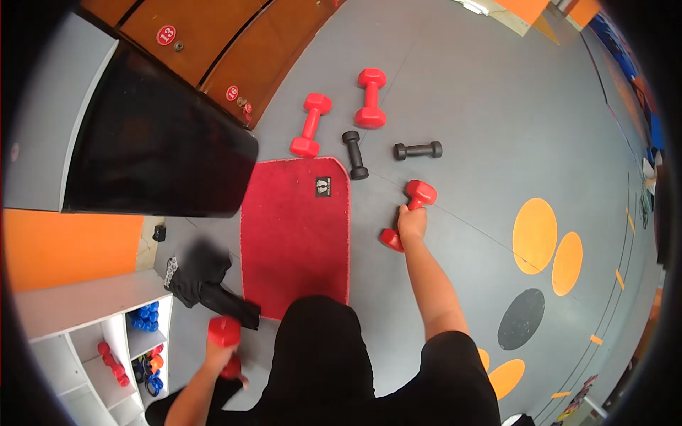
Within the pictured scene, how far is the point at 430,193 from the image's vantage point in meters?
0.571

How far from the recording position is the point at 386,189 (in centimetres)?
66.8

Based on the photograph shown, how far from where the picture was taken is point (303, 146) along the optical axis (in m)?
0.609

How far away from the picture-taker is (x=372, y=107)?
1.962 ft

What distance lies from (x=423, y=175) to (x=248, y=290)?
0.713 m

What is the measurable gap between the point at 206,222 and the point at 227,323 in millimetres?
453

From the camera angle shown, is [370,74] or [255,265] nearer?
[370,74]

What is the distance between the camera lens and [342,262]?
0.659 metres

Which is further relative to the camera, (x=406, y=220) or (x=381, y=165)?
(x=381, y=165)

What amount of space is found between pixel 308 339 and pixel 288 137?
1.991ft

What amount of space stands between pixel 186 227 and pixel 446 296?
92.8 centimetres

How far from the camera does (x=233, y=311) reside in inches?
27.09

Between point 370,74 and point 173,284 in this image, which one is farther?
point 173,284

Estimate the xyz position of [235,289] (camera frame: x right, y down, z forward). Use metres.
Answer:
(-0.382, 0.280, 0.716)

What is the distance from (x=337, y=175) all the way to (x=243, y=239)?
15.15 inches

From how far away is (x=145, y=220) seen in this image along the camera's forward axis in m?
0.673

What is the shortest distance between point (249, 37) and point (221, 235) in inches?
26.76

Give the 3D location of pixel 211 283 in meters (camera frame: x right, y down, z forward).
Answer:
(-0.477, 0.260, 0.689)

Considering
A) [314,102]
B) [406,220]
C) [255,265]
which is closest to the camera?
[406,220]

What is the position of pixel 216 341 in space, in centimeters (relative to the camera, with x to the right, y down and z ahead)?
(-28.5, 29.7, 38.9)

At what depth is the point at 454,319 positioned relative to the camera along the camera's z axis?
29.4cm

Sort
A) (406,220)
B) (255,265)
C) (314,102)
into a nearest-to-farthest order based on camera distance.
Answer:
(406,220)
(314,102)
(255,265)

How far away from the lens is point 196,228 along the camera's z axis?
29.49 inches
